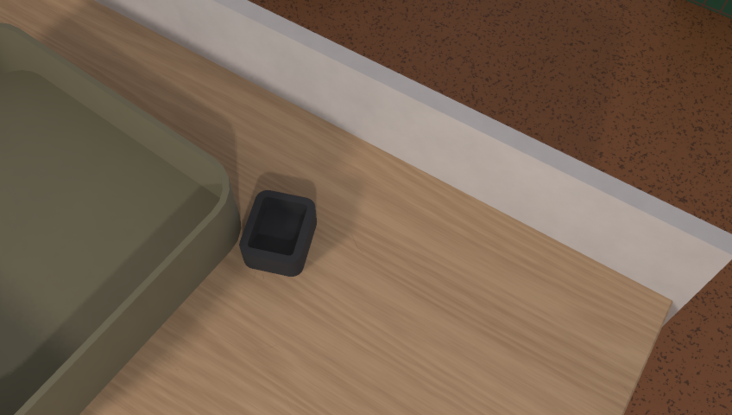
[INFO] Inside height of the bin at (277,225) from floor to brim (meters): 0.024
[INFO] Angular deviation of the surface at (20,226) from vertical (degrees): 90
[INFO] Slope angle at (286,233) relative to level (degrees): 0
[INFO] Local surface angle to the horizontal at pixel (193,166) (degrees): 90
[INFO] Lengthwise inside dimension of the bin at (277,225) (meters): 0.060
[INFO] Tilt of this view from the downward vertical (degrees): 30
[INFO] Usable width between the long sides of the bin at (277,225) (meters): 0.047
